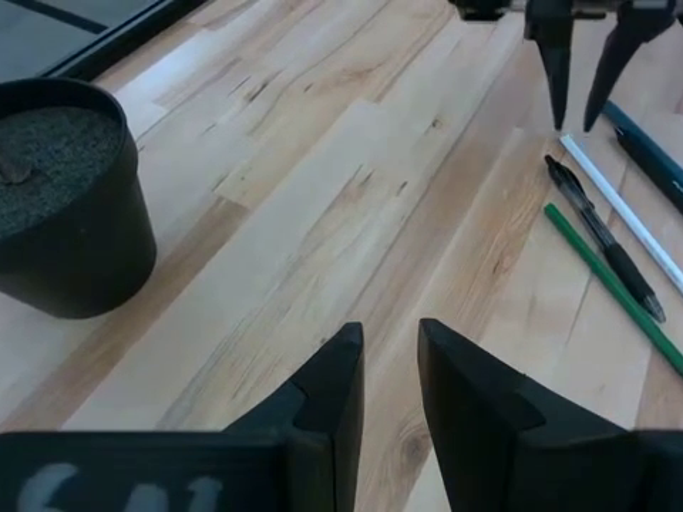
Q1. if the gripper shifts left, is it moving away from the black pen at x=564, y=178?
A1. yes

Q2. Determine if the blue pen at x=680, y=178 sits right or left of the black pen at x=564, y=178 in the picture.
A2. right

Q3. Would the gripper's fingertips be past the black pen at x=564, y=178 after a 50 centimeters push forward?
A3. yes

